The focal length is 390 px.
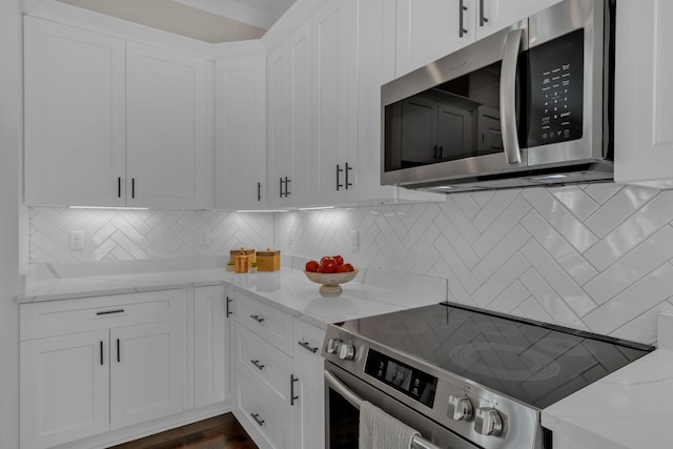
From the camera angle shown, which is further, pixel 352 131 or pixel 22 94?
pixel 22 94

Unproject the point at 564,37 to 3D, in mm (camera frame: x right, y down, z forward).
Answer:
(557, -458, 962)

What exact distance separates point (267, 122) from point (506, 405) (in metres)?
2.35

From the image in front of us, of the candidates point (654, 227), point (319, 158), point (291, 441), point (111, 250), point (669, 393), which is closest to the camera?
point (669, 393)

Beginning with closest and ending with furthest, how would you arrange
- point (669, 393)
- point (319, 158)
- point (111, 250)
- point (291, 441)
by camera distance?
point (669, 393), point (291, 441), point (319, 158), point (111, 250)

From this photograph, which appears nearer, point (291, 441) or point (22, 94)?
point (291, 441)

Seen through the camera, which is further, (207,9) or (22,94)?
(207,9)

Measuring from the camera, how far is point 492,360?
3.53ft

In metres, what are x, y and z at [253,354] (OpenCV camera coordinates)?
(-0.44, 0.70, 2.11)

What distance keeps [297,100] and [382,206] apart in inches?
32.5

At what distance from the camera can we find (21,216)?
84.4 inches

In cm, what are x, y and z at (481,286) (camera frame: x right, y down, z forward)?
(60, 26, 164)

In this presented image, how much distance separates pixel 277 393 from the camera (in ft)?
6.10

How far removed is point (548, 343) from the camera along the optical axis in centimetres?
122

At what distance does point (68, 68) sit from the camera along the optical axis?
2299 mm

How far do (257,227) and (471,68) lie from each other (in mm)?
2419

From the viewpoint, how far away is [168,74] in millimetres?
2623

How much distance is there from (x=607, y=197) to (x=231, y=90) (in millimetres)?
2381

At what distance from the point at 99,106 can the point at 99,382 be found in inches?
63.2

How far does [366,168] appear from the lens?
176 cm

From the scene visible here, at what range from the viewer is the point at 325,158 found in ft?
6.75

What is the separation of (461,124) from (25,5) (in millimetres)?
2449

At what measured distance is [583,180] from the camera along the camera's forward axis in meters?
1.25
